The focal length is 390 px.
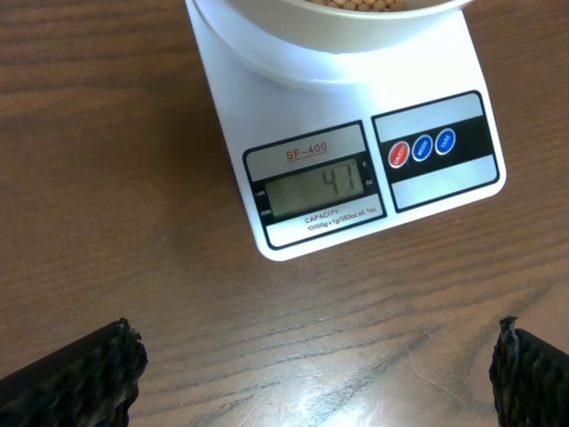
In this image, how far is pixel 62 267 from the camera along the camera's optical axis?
8.55 inches

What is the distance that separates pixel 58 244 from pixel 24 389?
170 mm

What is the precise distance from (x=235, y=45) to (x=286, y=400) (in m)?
0.192

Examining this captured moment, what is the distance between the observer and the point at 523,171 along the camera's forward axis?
0.229m

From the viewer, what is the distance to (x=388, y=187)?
21.0 cm

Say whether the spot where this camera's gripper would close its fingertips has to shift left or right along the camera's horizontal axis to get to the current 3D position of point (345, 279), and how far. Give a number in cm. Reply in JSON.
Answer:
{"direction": "right", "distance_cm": 2.8}

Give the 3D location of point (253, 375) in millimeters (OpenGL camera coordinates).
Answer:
(-17, -90, -215)

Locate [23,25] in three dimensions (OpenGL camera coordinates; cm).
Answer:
(-14.5, 10.5, -22.7)

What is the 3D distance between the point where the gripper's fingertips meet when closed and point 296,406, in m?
0.140

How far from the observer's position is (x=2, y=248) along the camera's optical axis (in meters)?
0.217

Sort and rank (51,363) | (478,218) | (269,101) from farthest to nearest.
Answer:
(478,218)
(269,101)
(51,363)

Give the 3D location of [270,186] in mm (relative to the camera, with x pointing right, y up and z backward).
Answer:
(-7, 14, -205)

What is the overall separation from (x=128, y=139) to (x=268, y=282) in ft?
0.368

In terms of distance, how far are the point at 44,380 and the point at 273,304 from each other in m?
0.153

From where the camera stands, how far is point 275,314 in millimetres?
218

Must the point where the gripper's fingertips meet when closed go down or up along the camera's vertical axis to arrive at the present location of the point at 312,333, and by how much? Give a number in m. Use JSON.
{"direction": "down", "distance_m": 0.034}

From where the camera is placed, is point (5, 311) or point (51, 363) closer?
point (51, 363)

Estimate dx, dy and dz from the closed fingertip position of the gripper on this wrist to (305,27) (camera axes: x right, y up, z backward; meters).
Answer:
(0.000, 0.103, -0.048)

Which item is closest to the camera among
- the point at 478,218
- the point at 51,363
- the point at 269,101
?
the point at 51,363

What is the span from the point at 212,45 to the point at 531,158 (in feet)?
0.665

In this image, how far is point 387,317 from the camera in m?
0.220

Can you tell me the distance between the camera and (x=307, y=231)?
0.681ft

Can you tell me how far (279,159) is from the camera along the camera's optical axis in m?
0.205

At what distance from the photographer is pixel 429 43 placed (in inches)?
8.24

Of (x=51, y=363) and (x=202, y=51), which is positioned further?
(x=202, y=51)

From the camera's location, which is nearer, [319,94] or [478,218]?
[319,94]

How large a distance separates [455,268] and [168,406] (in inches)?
7.08
